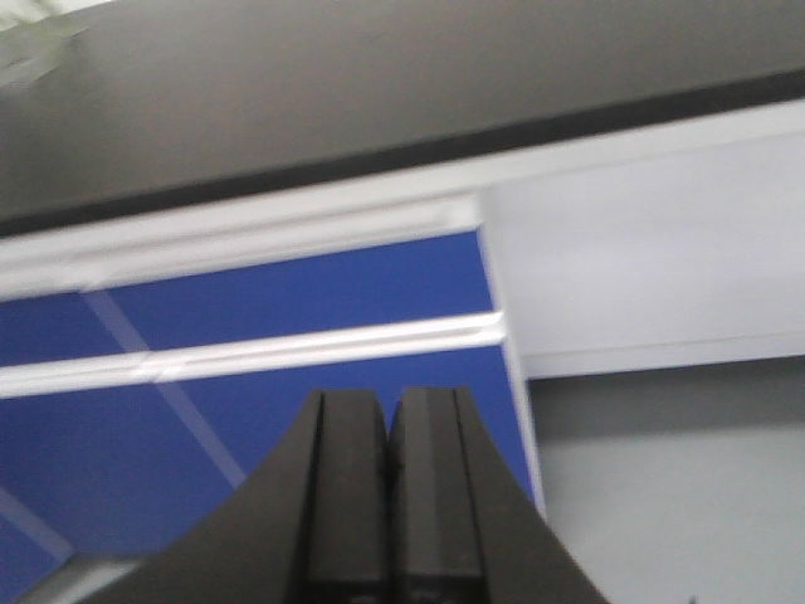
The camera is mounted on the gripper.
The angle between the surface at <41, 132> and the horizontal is 0 degrees.
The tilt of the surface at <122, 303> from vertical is 1 degree.
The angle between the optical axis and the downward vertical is 47 degrees.
